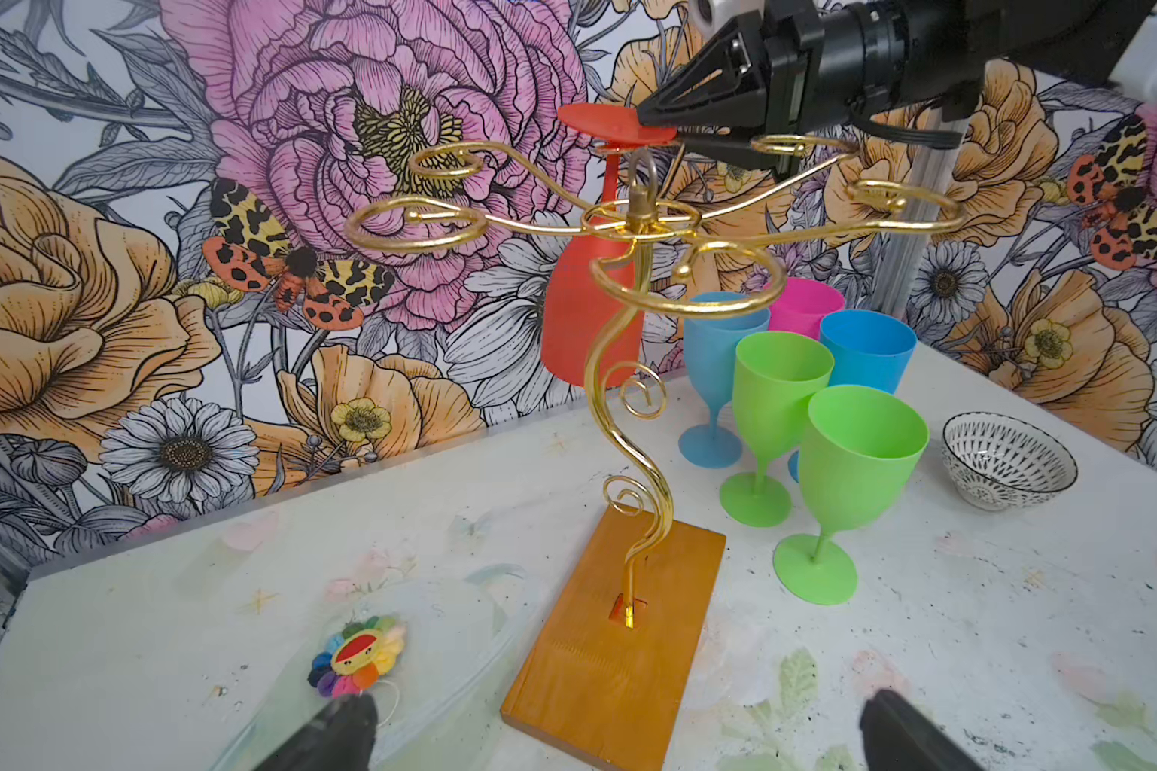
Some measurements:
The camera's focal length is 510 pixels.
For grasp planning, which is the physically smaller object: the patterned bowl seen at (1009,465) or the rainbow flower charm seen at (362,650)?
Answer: rainbow flower charm
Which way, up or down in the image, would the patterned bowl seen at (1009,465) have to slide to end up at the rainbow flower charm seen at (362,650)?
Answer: down
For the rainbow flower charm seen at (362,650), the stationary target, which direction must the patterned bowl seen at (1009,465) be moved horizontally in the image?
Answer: left
